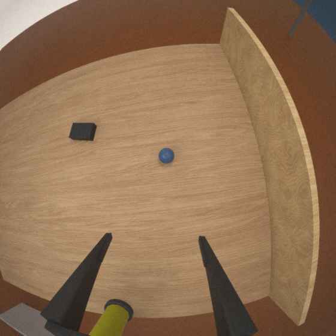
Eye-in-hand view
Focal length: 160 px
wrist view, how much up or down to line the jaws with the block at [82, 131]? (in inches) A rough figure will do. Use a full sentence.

Seen from the wrist camera, the block at [82, 131] sits off the gripper axis vertically, at 3 inches up.

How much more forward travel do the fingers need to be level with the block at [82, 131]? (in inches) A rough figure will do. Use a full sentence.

The forward offset of the block at [82, 131] from the gripper's fingertips along the approach axis is 13 inches.

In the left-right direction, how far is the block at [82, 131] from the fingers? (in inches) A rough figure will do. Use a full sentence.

With respect to the gripper tips, the lateral displacement of the block at [82, 131] is 9 inches to the left.

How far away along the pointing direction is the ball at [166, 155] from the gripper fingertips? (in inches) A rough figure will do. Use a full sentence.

Moving straight along its axis, the tool tip reaches the level of the ball at [166, 155] after 11 inches.

